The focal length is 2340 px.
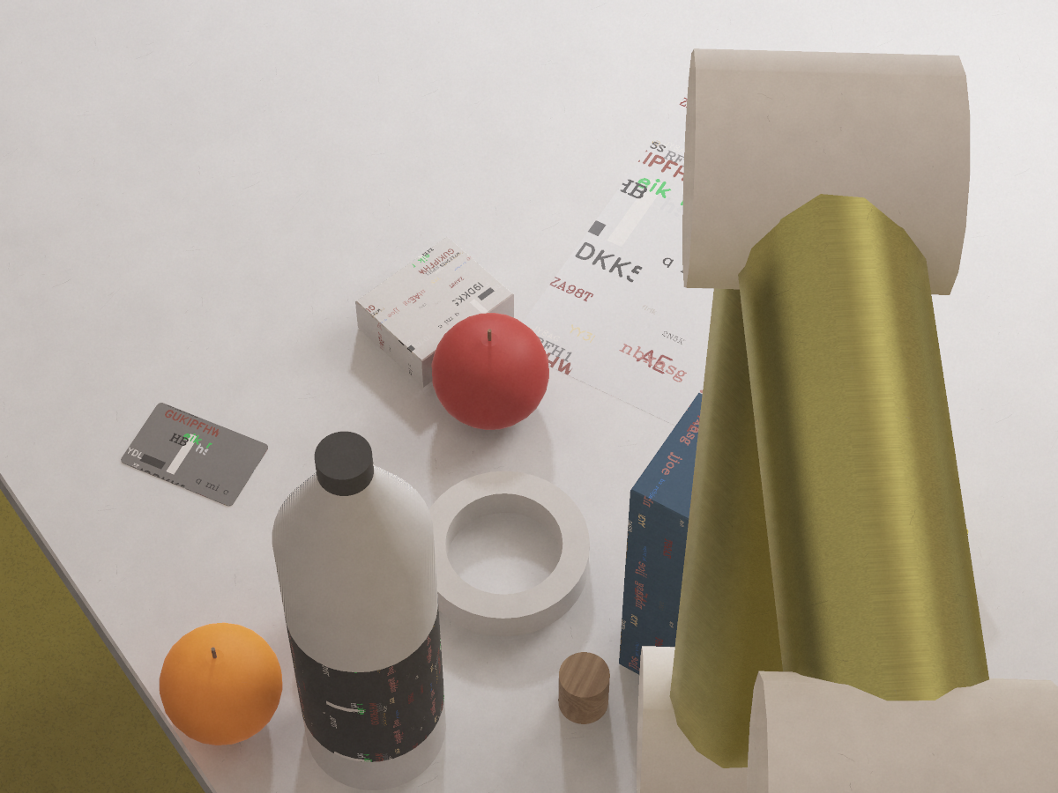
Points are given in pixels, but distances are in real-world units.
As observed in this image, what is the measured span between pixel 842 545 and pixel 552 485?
77.3 cm

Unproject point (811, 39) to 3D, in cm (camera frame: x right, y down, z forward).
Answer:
(21.7, -27.4, 179.8)

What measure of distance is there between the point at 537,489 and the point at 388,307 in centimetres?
17.6

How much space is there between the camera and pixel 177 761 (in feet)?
7.832

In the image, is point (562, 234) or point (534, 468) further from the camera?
point (562, 234)

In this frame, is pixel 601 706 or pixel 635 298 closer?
pixel 601 706

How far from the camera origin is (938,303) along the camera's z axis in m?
1.654

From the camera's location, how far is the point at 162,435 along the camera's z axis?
5.217 feet

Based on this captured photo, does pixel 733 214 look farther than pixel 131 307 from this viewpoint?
No

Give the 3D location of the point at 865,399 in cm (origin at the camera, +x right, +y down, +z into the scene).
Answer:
(11.3, 0.1, 79.0)

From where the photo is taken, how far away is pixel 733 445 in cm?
96.9

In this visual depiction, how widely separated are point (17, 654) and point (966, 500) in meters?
1.237

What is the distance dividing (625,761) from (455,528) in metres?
0.196

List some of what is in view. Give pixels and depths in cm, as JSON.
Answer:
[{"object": "bottle", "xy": [362, 617], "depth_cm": 126.3}]

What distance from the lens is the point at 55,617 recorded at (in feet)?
8.144

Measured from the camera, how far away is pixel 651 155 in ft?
5.681

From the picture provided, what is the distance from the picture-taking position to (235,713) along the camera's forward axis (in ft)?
4.637

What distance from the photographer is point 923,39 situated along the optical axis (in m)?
1.798
